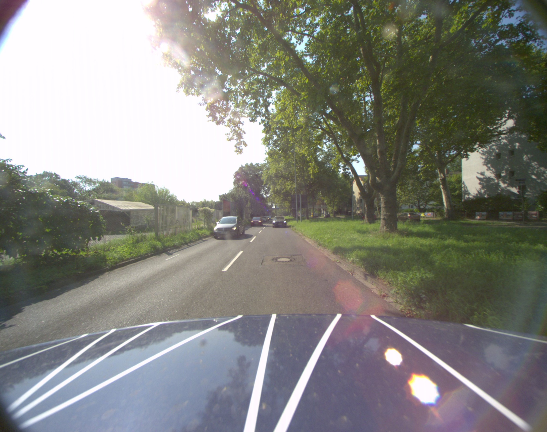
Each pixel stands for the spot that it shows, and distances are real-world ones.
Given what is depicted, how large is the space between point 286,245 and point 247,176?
120 feet

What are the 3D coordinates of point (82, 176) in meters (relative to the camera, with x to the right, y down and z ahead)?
(-77.46, -16.88, 77.50)

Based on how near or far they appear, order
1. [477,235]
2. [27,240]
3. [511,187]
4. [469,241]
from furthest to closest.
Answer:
[511,187], [477,235], [469,241], [27,240]

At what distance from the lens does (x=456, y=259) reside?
5.10 meters

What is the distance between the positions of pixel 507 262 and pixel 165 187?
130ft

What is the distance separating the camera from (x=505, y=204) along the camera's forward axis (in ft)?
70.9

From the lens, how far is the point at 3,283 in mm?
4306

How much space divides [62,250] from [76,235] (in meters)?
0.51

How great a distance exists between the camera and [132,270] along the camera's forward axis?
6.46 meters

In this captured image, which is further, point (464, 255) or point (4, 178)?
point (464, 255)

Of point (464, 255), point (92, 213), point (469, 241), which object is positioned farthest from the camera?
point (469, 241)

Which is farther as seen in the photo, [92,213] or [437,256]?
[92,213]

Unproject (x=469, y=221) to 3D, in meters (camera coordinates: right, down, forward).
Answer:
(26.05, 0.41, 25.68)

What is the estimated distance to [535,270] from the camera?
3.90m

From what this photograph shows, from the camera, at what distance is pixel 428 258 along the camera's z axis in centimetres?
561

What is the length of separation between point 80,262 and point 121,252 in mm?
1582

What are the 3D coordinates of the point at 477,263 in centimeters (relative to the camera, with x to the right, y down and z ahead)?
(508, 113, 482)

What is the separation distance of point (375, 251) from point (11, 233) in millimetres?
10543

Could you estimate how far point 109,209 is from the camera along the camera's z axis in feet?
51.9

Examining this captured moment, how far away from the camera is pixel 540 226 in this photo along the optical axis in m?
18.2

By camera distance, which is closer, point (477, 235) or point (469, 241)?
point (469, 241)

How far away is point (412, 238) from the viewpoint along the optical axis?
8.82 metres

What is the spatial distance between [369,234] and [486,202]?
2329cm
